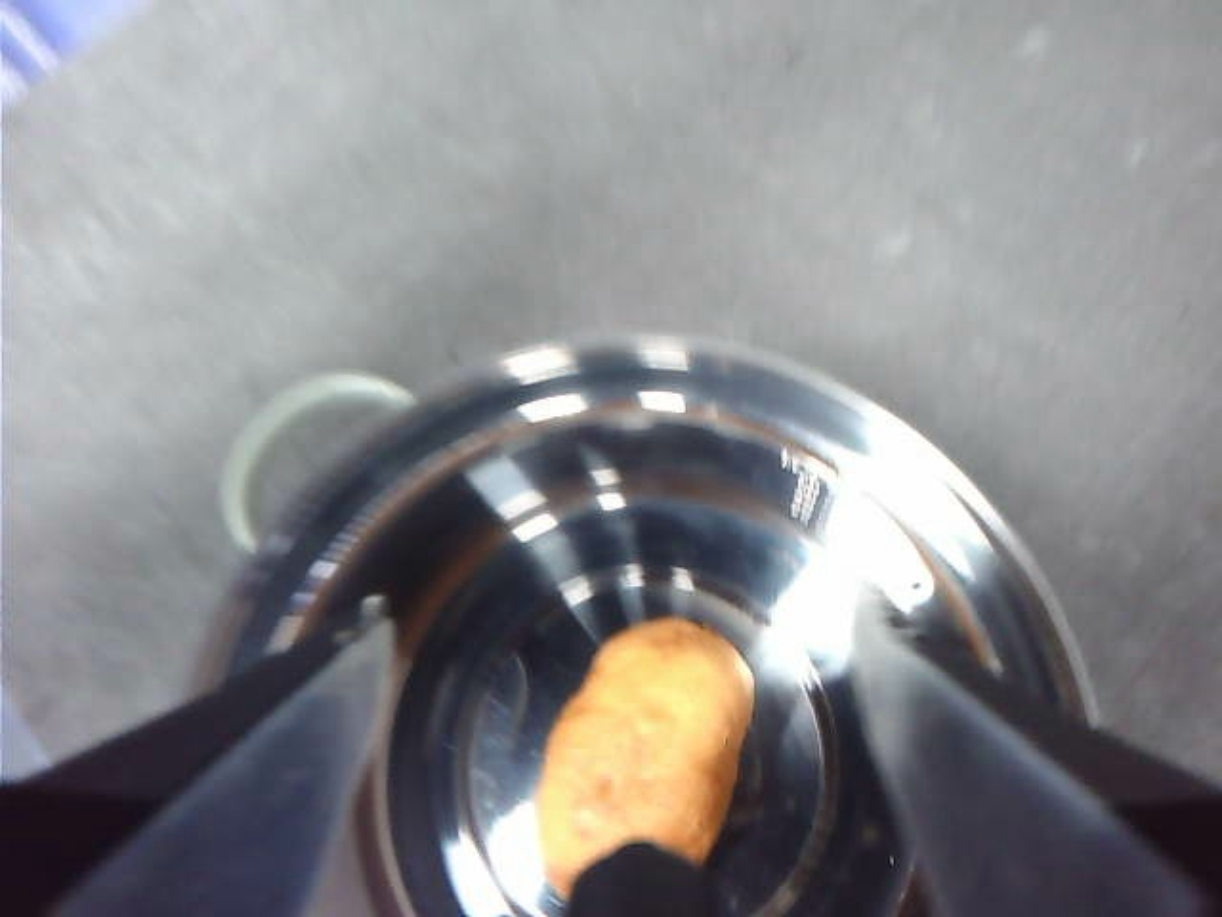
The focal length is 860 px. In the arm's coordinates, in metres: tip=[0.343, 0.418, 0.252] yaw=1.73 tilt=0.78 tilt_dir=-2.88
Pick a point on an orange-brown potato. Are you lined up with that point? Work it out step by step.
Orange-brown potato: pixel (648, 757)
Going straight down, the gripper lands at: (663, 725)
Gap right in the picture ≈ -0.005 m
Gap up in the picture ≈ -0.009 m
Picture right, in the arm's axes = (cos(yaw), sin(yaw)) = (cos(1.73), sin(1.73)) = (-0.159, 0.987)
Picture up, in the arm's axes = (-sin(yaw), cos(yaw)) = (-0.987, -0.159)
Move = gap right * picture right + gap up * picture up = -0.005 * (-0.159, 0.987) + (-0.009) * (-0.987, -0.159) = (0.010, -0.004) m
Goal = tip + move = (0.343, 0.418) + (0.010, -0.004) = (0.353, 0.414) m
Distance to move = sqrt(0.010^2 + (-0.004)^2) = 0.011 m
Lined up (within 0.02 m)? 0.011 < 0.02, so yes
